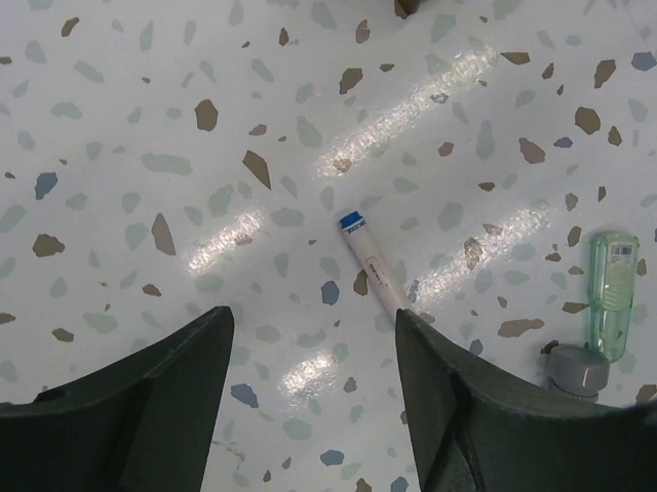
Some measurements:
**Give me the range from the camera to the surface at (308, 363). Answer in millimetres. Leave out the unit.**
264

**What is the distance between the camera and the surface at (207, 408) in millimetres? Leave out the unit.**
117

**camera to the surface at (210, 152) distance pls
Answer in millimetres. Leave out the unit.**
248

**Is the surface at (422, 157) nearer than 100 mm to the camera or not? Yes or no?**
No

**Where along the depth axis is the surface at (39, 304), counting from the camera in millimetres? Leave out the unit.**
255

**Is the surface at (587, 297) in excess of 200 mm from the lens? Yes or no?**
Yes

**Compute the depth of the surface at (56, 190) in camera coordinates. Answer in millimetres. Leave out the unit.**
248

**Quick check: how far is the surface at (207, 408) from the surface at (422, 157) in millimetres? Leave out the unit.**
194

